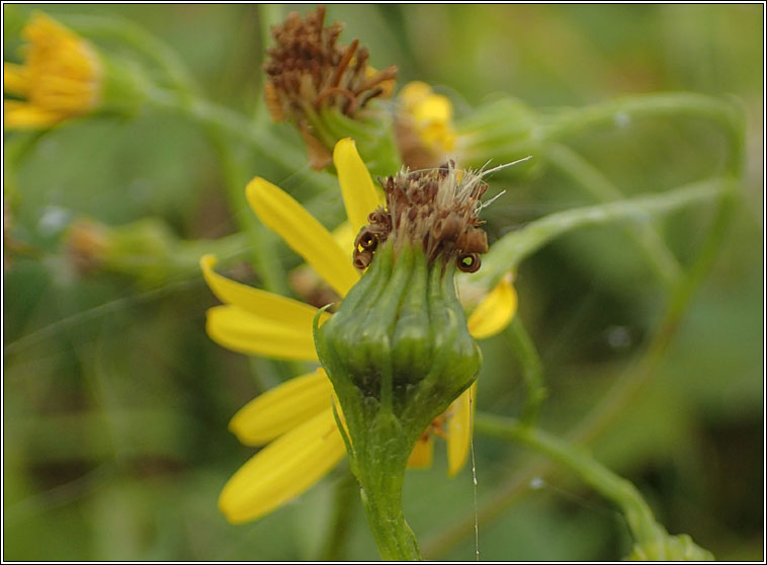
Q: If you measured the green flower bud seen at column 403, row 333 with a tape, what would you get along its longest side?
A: 1.6 cm
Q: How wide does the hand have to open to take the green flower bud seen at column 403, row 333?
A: 0.6 cm
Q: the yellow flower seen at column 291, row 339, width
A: 1.9 cm
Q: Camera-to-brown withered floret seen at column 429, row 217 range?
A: 5.5 cm
